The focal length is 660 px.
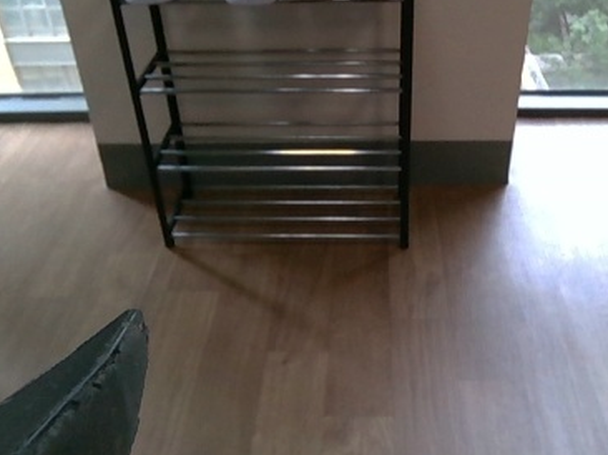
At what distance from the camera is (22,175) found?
5.347 ft

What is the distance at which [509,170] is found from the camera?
4.833 feet

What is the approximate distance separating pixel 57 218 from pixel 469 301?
884mm

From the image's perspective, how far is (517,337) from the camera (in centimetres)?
109.1

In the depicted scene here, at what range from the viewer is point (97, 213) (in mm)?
1474

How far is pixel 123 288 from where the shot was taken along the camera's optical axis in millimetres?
1261

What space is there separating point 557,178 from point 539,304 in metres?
0.44

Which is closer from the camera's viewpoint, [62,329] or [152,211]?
[62,329]

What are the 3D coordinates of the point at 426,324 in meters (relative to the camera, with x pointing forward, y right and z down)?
(1.128, 0.210, 0.165)

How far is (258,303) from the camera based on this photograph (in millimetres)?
1196

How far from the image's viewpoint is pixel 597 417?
0.96m

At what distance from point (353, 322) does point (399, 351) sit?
9.9cm

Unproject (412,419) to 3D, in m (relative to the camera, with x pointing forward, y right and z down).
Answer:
(0.986, 0.162, 0.283)

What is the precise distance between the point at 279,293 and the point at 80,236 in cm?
46.6

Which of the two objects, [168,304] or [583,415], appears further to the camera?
[168,304]

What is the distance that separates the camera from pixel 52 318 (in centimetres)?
121.4

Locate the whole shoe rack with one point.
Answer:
(279, 95)

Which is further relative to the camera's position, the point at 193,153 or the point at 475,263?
the point at 193,153
